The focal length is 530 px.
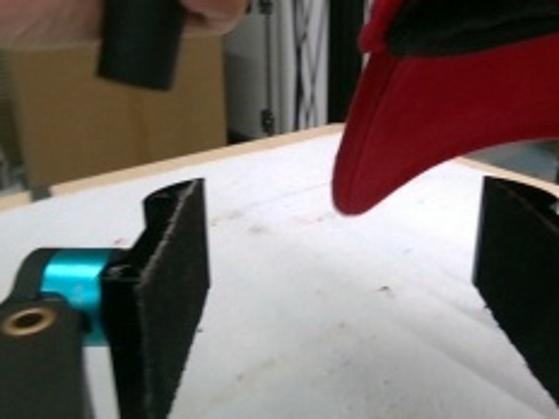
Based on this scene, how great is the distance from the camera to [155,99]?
1.870 m

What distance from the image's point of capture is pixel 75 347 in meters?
0.063

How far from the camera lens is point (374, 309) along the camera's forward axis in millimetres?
323

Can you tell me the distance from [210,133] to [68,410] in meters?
2.003

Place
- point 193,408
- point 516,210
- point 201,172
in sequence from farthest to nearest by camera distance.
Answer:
1. point 201,172
2. point 193,408
3. point 516,210

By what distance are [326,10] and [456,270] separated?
1224 millimetres

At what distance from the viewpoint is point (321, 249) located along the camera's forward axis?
0.396 meters

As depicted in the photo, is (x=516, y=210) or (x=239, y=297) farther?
(x=239, y=297)

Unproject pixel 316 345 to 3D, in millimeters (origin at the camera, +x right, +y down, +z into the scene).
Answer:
(21, 75, 292)

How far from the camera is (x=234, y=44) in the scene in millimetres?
2282

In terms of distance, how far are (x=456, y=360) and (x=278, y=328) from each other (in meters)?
0.100

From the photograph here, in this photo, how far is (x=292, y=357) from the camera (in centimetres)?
28.4

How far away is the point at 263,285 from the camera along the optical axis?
0.351m

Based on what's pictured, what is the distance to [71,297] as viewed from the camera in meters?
0.078

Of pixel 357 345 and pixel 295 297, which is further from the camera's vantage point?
pixel 295 297

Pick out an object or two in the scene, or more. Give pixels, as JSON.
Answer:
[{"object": "stiffer brim", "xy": [451, 114]}]

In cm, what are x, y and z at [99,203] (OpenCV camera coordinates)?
(-16.6, -0.6, 48.9)

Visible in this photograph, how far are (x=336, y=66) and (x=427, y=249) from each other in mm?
1126
